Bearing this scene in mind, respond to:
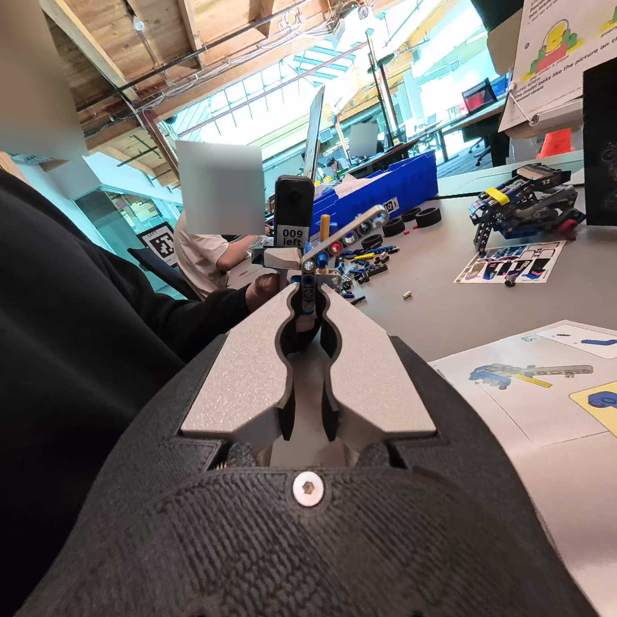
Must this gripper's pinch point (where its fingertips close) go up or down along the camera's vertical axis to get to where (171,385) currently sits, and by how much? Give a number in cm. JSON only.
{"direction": "down", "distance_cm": 3.7}

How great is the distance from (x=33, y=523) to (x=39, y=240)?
0.221 meters

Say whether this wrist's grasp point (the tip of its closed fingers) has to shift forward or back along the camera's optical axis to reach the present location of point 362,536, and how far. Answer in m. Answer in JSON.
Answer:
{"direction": "back", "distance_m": 0.109}

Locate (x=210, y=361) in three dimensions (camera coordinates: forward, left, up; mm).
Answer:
(83, 32, -17)

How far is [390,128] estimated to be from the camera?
12.075 feet

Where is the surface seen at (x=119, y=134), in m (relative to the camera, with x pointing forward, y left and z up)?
(4.111, 3.009, 2.764)

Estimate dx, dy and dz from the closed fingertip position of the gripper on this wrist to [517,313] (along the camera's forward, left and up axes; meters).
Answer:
(0.062, -0.173, -0.019)

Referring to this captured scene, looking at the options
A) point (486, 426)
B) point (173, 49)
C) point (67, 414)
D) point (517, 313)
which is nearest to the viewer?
point (486, 426)

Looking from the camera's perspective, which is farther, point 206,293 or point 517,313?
point 206,293

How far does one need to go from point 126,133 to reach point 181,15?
1.819 m

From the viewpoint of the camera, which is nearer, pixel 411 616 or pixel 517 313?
pixel 411 616

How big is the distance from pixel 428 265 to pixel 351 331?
30.6cm

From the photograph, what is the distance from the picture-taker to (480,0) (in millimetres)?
1377

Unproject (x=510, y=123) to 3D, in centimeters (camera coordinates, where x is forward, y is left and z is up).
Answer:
(37.7, -29.4, 26.9)

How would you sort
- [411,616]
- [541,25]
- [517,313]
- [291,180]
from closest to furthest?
[411,616]
[517,313]
[291,180]
[541,25]

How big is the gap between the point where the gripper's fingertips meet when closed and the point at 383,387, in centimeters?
8.9

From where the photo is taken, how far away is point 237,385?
0.245ft

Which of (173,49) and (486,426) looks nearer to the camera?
(486,426)

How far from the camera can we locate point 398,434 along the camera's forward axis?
0.063m

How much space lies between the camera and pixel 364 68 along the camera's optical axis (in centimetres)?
494.5

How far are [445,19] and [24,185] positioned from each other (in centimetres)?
689.1

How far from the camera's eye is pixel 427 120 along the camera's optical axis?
15.094ft

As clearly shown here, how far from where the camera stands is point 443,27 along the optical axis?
14.686 ft

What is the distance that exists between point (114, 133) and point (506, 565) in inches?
228.81

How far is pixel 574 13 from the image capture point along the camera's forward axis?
12.01 inches

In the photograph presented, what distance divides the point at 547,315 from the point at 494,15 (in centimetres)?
214.7

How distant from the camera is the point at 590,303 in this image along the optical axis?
192 millimetres
